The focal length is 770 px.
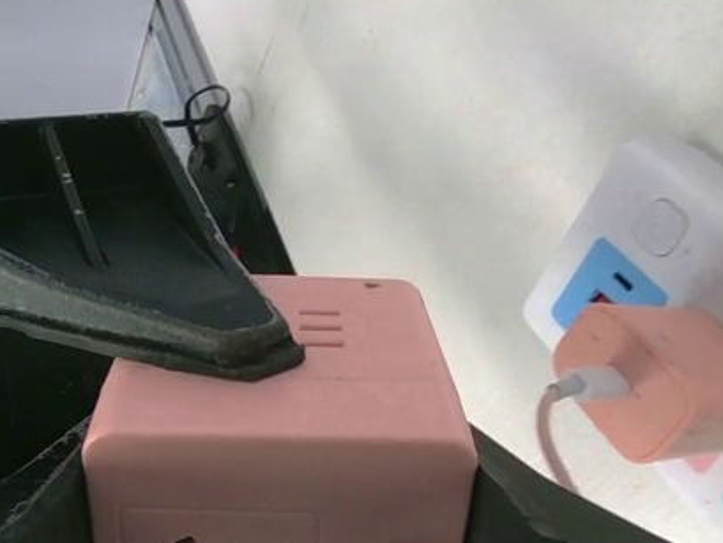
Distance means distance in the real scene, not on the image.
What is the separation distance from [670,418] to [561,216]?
0.136 metres

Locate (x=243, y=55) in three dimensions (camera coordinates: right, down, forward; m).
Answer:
(-0.089, -0.160, 0.571)

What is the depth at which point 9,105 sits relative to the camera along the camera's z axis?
0.770 m

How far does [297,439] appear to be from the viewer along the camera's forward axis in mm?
103

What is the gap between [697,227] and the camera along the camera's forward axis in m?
0.229

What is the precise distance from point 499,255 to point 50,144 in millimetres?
228

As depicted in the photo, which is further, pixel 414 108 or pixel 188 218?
pixel 414 108

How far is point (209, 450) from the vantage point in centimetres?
10.2

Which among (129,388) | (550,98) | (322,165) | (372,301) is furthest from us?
(322,165)

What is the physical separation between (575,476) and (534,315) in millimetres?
70

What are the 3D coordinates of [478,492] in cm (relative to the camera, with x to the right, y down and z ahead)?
(1.7, 3.2, 11.2)

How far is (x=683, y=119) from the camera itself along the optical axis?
0.269 metres

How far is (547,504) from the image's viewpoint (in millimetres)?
96

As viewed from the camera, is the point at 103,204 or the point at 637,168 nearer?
the point at 103,204

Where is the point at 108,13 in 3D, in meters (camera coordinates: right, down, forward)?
(-0.249, -0.253, 0.746)

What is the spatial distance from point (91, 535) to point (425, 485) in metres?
0.051

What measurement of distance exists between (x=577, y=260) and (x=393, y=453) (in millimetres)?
176

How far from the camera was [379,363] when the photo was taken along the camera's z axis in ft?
0.403

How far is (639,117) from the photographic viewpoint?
11.12 inches

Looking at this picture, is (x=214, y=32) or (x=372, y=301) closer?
(x=372, y=301)

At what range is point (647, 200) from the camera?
0.799 ft

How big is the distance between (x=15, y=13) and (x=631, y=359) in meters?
0.695

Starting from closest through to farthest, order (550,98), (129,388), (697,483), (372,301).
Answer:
(129,388), (372,301), (697,483), (550,98)
